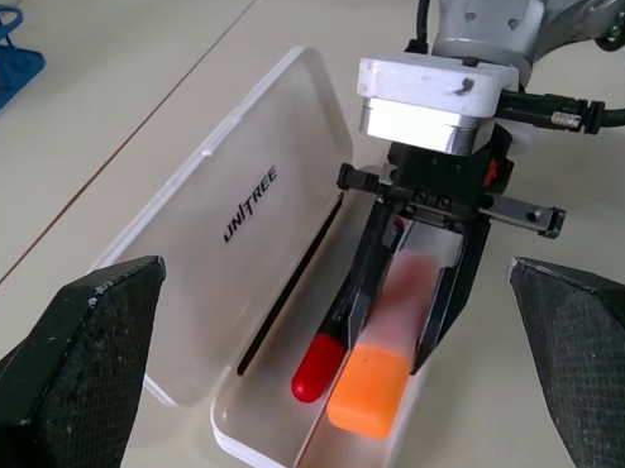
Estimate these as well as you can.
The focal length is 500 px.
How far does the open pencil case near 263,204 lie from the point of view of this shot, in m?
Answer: 0.264 m
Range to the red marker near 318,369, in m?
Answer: 0.239 m
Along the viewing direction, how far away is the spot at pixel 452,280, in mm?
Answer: 225 mm
